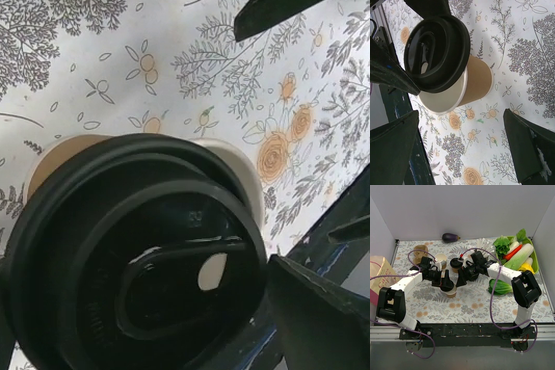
depth to the lid @ (x=139, y=274): 4.5 in
